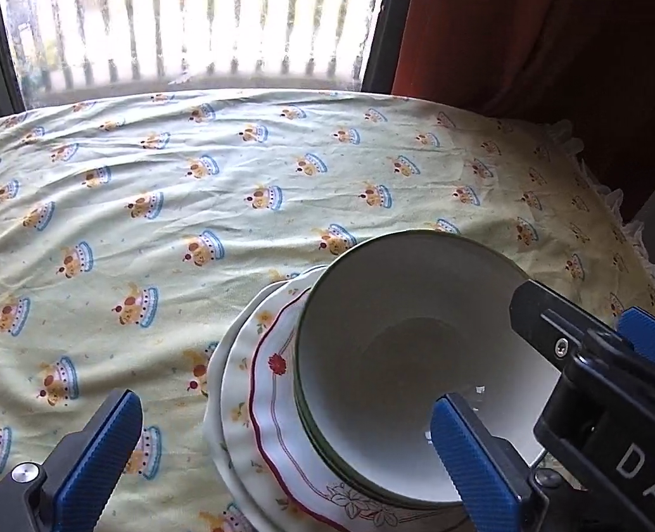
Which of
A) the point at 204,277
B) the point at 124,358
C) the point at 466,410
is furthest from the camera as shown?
the point at 204,277

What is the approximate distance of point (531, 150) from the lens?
0.563 meters

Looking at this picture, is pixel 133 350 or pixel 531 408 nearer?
pixel 531 408

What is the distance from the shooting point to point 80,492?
0.064m

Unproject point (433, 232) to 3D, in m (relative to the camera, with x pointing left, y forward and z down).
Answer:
(-0.053, 0.188, -0.017)

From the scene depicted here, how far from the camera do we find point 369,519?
17.4 centimetres

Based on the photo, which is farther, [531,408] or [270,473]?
[270,473]

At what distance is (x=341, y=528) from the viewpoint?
167 millimetres

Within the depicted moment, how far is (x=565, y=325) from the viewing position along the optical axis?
0.333 feet

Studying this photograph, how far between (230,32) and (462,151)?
468mm

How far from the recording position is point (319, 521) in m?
0.173

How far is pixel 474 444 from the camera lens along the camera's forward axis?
0.087 metres

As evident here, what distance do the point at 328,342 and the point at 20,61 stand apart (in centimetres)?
80.5

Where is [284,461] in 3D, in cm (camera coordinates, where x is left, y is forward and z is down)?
(2.1, 18.6, 10.3)

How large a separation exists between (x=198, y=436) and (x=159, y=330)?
8.7 centimetres

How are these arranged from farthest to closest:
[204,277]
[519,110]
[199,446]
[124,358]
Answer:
[519,110], [204,277], [124,358], [199,446]

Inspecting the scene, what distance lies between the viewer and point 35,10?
0.439m

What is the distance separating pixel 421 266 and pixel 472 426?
4.19 inches

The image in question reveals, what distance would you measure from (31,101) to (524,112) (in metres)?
0.953

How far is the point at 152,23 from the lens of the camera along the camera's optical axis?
558 millimetres

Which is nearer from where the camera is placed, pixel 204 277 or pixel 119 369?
pixel 119 369

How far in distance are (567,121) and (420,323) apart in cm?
65.9

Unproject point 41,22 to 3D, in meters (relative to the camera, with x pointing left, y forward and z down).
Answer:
(0.504, 0.465, -0.465)
